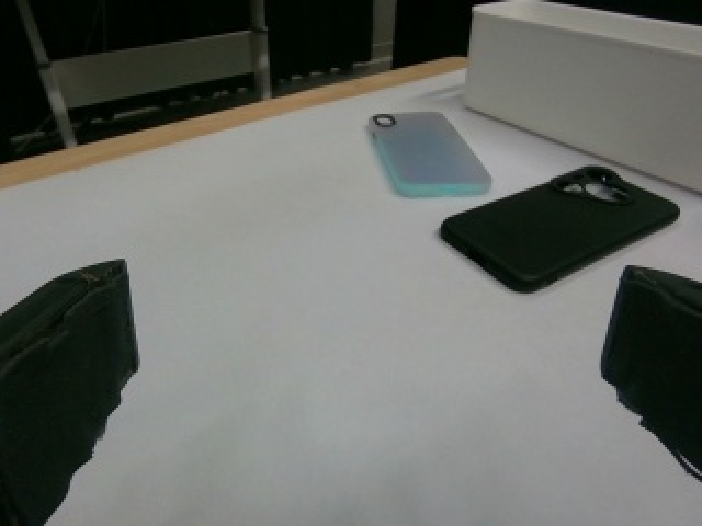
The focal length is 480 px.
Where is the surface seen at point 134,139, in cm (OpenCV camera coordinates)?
(-22.2, -12.7, 47.6)

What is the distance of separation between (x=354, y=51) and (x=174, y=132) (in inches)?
96.18

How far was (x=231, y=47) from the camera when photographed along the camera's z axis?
174.9 cm

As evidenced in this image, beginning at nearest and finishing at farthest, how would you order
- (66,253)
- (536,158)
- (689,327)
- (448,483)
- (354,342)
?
(689,327) < (448,483) < (354,342) < (66,253) < (536,158)

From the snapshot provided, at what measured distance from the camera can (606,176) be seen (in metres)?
0.37

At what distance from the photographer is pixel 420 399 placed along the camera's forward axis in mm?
217

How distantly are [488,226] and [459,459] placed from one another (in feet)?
0.54

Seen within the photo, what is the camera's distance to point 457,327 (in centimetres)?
25.4

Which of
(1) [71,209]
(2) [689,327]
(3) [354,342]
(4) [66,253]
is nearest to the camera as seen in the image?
(2) [689,327]

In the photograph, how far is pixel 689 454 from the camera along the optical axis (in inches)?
2.85

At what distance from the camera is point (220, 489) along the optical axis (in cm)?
17.8

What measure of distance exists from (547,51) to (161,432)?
41.6 cm

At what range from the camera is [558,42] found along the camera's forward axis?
1.332 feet

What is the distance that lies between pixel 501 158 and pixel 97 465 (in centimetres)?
37.0

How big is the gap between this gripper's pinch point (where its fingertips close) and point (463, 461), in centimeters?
12.1

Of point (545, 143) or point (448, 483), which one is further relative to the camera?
point (545, 143)

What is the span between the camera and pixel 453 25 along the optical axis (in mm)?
1373

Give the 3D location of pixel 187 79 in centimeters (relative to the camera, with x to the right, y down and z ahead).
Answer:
(-60.1, -67.3, 171.4)

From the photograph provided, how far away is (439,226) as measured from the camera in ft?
1.08

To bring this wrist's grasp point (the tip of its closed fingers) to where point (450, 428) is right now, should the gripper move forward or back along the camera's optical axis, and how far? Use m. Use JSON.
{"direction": "forward", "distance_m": 0.094}

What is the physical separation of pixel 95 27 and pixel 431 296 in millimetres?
1800

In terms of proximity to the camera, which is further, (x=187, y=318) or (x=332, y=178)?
(x=332, y=178)

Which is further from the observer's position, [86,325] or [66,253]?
[66,253]

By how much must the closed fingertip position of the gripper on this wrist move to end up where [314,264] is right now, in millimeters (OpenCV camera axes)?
(-26, -1, 179)

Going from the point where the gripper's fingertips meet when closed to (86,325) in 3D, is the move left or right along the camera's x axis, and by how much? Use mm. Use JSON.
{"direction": "left", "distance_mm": 44}

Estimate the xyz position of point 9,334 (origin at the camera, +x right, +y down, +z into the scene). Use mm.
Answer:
(-45, 9, 60)

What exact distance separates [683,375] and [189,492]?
16.9cm
